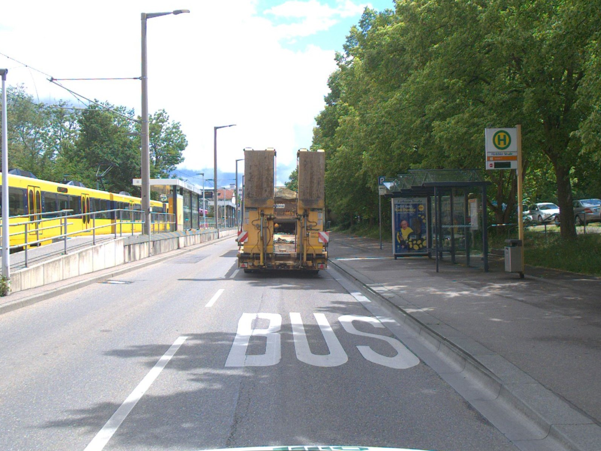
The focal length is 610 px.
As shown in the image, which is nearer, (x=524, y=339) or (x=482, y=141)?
(x=524, y=339)

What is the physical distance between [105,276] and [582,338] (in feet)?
39.9

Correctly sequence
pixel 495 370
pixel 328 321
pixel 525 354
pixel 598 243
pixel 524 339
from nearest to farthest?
pixel 495 370 → pixel 525 354 → pixel 524 339 → pixel 328 321 → pixel 598 243

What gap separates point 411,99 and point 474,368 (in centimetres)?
1446

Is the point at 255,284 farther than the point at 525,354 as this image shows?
Yes

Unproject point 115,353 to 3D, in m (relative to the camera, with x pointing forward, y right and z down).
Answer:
(7.06, -2.16, 1.43)

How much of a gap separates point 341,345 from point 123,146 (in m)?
58.1

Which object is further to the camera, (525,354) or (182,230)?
(182,230)

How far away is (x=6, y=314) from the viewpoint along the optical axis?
9.97 meters

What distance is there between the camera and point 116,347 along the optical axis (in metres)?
7.52

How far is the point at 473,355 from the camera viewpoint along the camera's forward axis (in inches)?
255

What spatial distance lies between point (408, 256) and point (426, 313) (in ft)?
46.0

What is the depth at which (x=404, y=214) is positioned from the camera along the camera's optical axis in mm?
22471

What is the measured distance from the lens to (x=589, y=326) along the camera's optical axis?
7859 millimetres

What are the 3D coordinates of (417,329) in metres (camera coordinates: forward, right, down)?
(8.80, 1.69, 1.42)

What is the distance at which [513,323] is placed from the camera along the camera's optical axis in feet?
27.1

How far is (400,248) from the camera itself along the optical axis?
884 inches

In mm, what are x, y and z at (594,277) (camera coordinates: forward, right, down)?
(13690, 6556, 1117)

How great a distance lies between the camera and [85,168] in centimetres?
5818

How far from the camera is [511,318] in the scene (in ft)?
28.0

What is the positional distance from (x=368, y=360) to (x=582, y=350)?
7.46 ft

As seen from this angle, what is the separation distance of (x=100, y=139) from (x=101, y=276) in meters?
52.8

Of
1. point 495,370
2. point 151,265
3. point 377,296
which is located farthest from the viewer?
point 151,265
